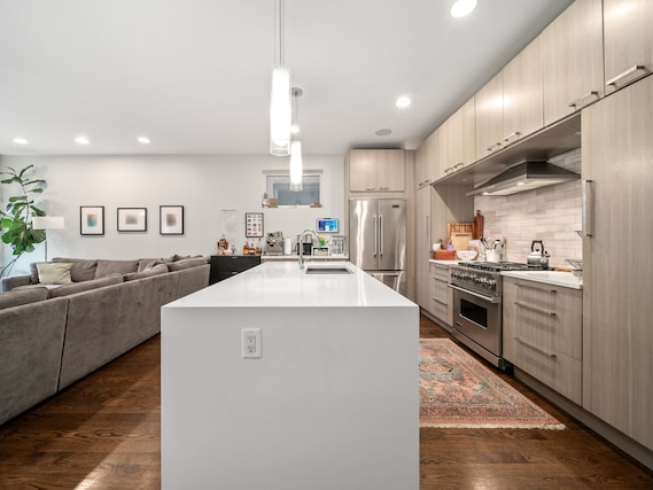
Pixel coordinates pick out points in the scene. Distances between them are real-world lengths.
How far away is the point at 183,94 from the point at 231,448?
11.5 ft

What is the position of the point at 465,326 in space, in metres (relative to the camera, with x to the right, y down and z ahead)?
(1.44, 0.85, 3.20)

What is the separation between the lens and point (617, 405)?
1.61 m

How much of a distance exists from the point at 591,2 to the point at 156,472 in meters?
3.40

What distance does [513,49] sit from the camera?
8.61 feet

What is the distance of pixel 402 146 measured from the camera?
519cm

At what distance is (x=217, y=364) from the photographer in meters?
1.14

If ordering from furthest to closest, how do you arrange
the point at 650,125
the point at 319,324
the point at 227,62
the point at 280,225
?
the point at 280,225 → the point at 227,62 → the point at 650,125 → the point at 319,324

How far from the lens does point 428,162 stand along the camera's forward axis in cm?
428

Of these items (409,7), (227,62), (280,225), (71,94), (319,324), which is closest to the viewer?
(319,324)

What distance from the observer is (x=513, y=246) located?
3.43 meters

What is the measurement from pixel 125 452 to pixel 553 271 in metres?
3.22

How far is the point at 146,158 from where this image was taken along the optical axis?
562 centimetres

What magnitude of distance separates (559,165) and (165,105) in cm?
420

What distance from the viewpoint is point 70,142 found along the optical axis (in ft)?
16.0

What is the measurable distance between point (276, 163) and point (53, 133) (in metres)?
3.37

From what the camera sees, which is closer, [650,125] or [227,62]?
[650,125]

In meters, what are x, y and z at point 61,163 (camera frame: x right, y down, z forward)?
(-4.93, -1.51, 5.52)

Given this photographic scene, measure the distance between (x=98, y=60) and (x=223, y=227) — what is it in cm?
330

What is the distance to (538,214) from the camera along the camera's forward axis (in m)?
3.05

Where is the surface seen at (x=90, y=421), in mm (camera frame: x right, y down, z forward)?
(-1485, 1109, 1870)

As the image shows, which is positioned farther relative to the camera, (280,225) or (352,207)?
(280,225)
